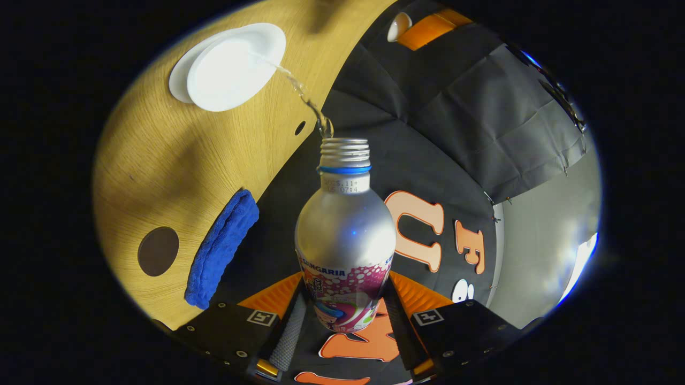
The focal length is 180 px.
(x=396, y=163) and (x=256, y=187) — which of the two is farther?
(x=396, y=163)

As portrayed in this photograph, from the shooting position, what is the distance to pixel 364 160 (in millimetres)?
88

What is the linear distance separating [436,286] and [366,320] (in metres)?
0.535

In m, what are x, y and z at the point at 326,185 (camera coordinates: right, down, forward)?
(-0.009, -0.007, 0.091)

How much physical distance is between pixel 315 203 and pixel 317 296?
75 millimetres

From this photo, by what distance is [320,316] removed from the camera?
11.6cm

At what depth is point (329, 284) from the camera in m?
0.089

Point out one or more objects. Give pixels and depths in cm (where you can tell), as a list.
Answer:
- bottle (344, 235): 8.2 cm
- cup (235, 67)

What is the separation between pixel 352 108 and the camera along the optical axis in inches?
24.32

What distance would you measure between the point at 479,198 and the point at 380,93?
881 millimetres

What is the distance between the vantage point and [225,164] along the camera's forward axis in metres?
0.224

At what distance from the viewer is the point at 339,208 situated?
0.286 ft

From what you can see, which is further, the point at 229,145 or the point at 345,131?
the point at 345,131

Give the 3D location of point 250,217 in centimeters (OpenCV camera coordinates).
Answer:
(-23.6, 5.9, 38.5)

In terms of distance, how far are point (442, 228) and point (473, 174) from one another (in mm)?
540

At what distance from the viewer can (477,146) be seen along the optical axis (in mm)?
681

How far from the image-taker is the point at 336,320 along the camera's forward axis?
106mm

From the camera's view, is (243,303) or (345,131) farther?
(345,131)
